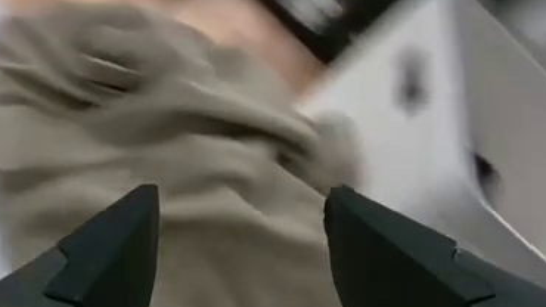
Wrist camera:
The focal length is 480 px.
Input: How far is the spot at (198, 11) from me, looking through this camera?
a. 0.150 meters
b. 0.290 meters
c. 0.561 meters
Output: c
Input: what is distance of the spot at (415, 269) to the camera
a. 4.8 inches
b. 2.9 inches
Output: b
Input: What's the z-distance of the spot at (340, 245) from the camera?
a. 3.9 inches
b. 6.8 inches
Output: a
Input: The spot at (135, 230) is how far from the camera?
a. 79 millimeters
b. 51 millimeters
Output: a
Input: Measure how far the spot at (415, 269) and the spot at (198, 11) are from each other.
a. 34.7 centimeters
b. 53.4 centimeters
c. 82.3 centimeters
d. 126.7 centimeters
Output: b
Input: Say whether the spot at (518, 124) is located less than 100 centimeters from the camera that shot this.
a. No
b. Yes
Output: b
